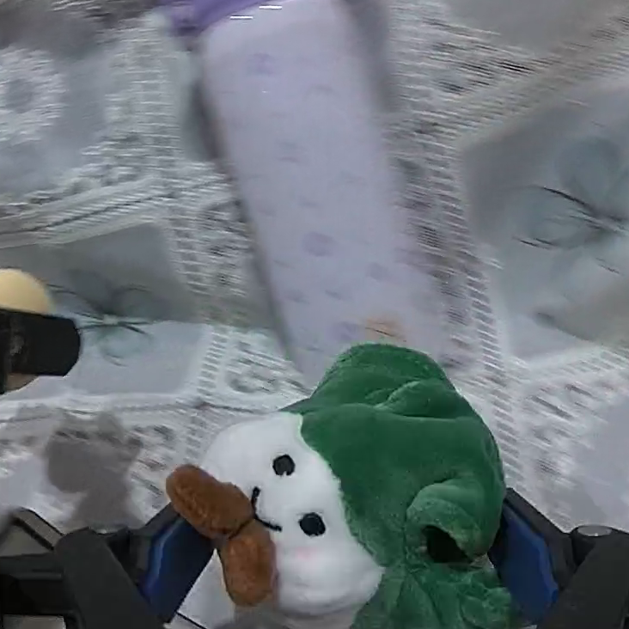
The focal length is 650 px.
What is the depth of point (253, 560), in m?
0.111
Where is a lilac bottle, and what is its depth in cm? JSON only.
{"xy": [263, 11], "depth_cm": 20.7}
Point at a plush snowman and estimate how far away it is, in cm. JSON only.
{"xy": [349, 511], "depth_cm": 11.7}
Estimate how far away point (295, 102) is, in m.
0.216
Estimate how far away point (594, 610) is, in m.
0.069
